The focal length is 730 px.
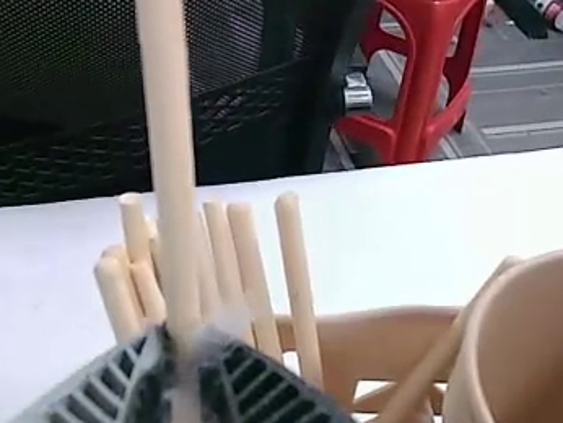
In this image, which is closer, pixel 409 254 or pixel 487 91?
pixel 409 254

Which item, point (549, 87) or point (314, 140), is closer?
point (314, 140)

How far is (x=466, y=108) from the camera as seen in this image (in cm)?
172.2

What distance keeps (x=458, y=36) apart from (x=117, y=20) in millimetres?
1277

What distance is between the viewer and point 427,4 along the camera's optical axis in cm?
137.2

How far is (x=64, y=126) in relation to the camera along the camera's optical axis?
60.2cm

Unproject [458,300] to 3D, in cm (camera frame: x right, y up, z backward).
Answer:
(9.4, -4.7, -40.3)

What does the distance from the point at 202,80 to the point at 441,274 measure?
0.268 metres

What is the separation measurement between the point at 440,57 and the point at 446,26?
2.37 inches

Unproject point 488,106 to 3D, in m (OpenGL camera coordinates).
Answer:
(0.518, 0.264, -1.901)

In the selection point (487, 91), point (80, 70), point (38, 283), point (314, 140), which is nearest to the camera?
point (38, 283)

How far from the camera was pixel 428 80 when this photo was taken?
4.837 ft

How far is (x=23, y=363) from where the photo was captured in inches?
13.46

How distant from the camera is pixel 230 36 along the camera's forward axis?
1.830 ft

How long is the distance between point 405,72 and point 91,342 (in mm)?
1221

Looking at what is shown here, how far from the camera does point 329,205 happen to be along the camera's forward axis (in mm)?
442

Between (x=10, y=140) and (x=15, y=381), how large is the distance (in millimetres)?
324

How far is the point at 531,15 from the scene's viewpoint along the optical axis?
2.201 meters

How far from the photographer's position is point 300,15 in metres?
0.575

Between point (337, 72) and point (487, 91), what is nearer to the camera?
point (337, 72)

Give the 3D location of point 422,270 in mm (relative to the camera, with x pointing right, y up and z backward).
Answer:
(77, -33, -414)

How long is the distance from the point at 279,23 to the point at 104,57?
138 millimetres

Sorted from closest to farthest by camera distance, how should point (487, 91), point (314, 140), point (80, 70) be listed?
point (80, 70)
point (314, 140)
point (487, 91)
